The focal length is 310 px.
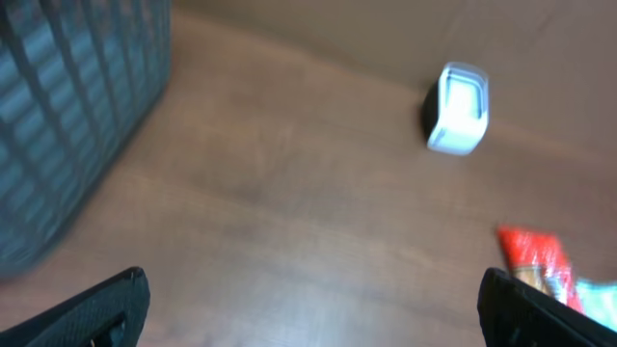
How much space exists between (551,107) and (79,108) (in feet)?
2.574

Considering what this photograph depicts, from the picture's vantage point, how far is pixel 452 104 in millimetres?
522

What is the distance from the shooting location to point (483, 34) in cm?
55.2

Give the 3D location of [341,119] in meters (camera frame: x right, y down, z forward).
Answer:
(0.055, -0.095, 0.538)

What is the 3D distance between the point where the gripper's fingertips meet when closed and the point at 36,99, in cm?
25.2

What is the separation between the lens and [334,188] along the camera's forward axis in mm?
452

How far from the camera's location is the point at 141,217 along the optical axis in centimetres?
36.4

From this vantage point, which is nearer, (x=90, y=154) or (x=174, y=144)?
(x=90, y=154)

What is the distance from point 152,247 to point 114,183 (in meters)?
0.099

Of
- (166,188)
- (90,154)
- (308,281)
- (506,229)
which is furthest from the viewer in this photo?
(506,229)

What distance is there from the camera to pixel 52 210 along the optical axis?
0.939 feet

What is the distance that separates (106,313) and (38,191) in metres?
0.258

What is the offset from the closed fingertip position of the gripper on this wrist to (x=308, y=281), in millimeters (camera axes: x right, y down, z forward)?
(0, 93, 273)

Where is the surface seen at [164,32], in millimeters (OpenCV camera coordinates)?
(-188, -183, 400)

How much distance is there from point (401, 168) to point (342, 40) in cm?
29.0

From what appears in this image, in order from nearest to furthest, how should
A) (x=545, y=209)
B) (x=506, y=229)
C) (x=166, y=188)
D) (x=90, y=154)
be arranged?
(x=90, y=154) → (x=166, y=188) → (x=506, y=229) → (x=545, y=209)

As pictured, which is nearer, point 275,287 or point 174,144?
point 275,287

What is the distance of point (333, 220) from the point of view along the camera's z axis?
0.423 metres

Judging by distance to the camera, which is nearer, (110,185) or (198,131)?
(110,185)

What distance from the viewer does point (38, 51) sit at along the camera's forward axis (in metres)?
0.213

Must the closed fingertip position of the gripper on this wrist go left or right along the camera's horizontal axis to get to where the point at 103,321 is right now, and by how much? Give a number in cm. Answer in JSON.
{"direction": "left", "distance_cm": 4.9}

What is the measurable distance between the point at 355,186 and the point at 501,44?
0.387 meters

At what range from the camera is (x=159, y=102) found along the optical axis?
46.5cm

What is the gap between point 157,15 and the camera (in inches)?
14.46

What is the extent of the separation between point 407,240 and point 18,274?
1.441ft

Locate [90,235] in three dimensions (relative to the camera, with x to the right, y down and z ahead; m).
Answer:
(-0.241, 0.067, 0.340)

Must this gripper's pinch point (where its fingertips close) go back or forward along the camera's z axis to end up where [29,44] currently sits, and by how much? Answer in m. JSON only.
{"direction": "forward", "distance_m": 0.109}
